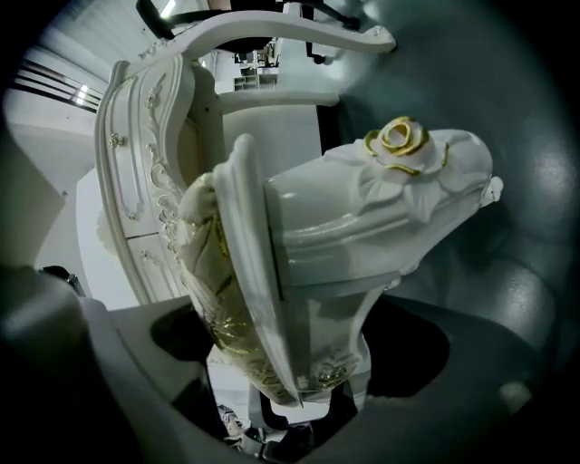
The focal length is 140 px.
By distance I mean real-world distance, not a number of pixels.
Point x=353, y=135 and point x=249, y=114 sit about 47 centimeters from each other.
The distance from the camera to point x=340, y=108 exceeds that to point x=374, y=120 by 15 centimeters.
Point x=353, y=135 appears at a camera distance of 49 centimeters.
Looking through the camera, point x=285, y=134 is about 55 centimeters away.
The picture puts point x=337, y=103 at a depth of 52 centimeters.
